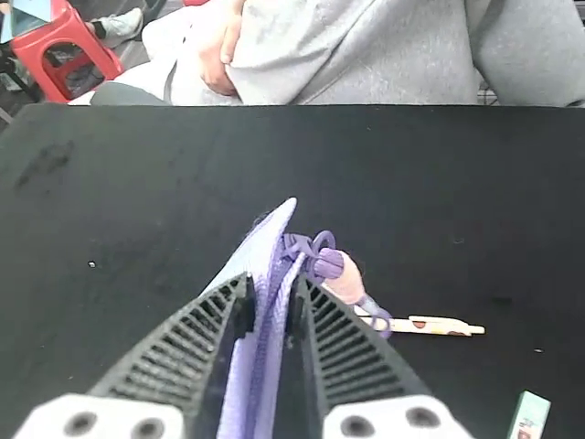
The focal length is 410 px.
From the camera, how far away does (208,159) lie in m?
0.532

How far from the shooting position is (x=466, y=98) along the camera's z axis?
518 mm

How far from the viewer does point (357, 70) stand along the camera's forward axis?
54.6 cm

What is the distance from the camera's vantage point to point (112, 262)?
0.491 meters

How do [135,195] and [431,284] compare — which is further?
[135,195]

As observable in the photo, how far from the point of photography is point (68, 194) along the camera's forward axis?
22.39 inches

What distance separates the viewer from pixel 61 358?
0.447 metres

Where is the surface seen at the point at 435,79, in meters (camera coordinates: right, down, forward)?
(0.183, -0.167, 0.514)

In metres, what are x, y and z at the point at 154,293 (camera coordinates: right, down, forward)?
(-0.146, 0.087, 0.455)

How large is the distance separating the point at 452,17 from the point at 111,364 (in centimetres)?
52.7

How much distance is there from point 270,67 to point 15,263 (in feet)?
1.396

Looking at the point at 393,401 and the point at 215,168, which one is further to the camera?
the point at 215,168

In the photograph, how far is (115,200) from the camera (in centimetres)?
53.9

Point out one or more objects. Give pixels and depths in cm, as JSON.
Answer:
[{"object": "table", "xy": [138, 183], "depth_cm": 54.3}, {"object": "pen", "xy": [430, 324], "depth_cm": 36.1}]

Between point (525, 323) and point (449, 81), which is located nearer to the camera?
point (525, 323)

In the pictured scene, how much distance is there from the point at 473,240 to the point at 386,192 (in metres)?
0.098

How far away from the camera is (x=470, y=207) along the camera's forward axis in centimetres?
40.7

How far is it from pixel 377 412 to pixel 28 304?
53.5 cm
